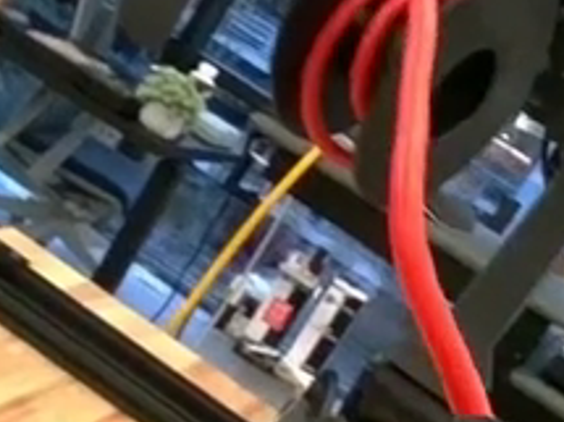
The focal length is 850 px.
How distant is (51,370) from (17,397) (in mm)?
60

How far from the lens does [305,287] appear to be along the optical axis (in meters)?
3.447

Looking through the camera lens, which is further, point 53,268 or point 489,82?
point 53,268

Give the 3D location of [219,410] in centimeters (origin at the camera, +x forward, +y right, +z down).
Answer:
(65.1, -4.9, 15.6)

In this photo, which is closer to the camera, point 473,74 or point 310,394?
point 473,74

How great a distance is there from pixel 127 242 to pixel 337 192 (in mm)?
1354

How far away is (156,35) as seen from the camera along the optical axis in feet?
9.600

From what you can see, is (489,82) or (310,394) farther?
(310,394)

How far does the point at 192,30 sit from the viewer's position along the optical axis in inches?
115.51

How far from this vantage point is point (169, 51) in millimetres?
2916

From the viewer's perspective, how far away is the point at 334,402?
0.736m

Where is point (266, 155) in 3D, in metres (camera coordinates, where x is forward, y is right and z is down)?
(1.079, -0.019, -0.066)

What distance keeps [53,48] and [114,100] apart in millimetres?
202

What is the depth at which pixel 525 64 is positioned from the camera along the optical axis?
22.4 centimetres

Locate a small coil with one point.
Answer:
(418, 48)

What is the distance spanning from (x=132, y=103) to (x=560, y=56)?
5.608ft

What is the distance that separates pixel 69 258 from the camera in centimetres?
292.2

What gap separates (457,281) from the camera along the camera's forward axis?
952 mm
